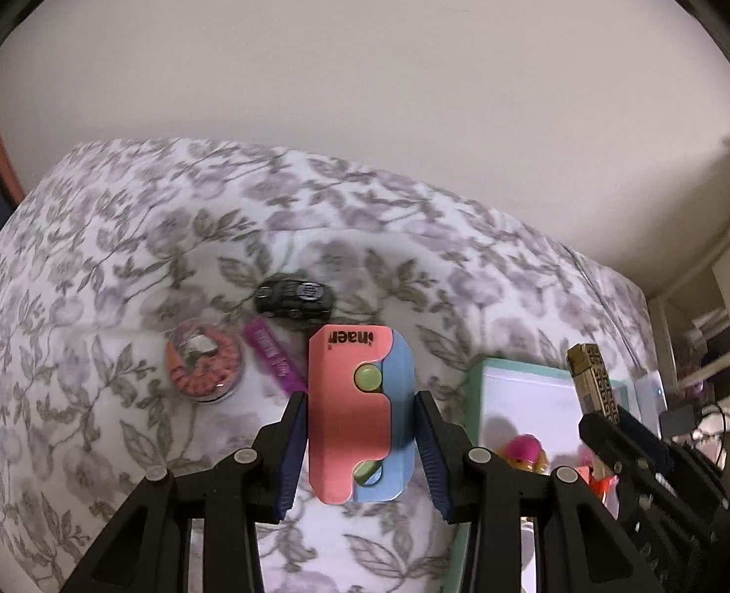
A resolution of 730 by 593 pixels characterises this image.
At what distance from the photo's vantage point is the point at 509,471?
66 mm

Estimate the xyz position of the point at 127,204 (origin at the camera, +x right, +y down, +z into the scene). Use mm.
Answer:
(-329, -137, 315)

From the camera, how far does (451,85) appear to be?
30.0 centimetres

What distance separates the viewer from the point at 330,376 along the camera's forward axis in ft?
0.353

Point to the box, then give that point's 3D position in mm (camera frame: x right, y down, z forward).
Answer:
(478, 377), at (99, 69, 246)

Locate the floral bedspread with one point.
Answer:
(89, 329)

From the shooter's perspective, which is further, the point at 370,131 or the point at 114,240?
the point at 370,131

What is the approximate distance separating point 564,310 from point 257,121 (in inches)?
20.10

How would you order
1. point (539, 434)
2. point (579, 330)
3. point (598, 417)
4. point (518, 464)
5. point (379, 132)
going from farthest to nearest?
point (379, 132), point (579, 330), point (539, 434), point (518, 464), point (598, 417)

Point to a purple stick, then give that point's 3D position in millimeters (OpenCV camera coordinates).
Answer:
(273, 360), at (-75, 52, 237)

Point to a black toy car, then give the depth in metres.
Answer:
(293, 299), 0.253 metres

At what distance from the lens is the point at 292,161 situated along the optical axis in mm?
387

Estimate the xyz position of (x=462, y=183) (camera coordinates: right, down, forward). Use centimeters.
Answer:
(14.0, -16.4, 40.2)

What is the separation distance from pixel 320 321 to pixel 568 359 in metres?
0.203

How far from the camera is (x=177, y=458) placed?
0.187m

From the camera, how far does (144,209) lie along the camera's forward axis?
31.3cm

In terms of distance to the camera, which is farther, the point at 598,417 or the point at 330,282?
the point at 330,282

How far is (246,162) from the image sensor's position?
0.378 metres

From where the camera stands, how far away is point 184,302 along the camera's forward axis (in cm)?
26.0

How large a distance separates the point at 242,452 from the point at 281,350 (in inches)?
6.86
